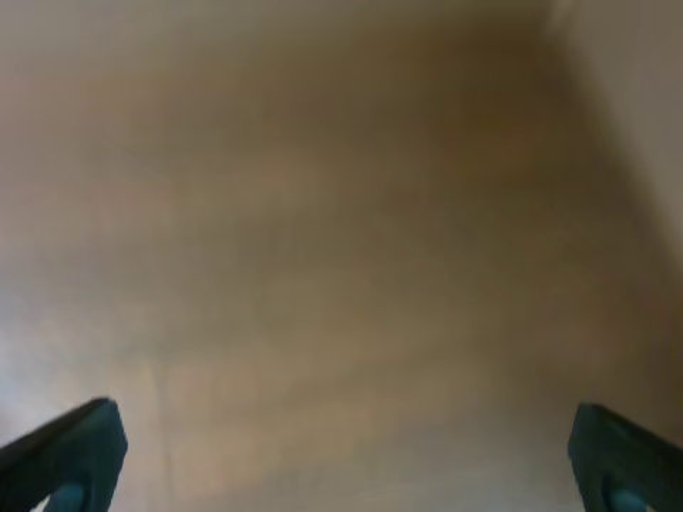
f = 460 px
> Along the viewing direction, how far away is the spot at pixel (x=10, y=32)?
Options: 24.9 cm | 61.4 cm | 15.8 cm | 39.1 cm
39.1 cm
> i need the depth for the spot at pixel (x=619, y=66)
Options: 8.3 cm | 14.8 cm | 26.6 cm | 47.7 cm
47.7 cm
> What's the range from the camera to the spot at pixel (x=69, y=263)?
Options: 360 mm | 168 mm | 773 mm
360 mm
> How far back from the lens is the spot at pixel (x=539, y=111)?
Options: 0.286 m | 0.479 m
0.479 m
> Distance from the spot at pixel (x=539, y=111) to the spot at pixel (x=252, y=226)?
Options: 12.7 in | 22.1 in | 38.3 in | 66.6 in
12.7 in
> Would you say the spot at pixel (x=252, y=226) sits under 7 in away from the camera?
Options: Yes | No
No
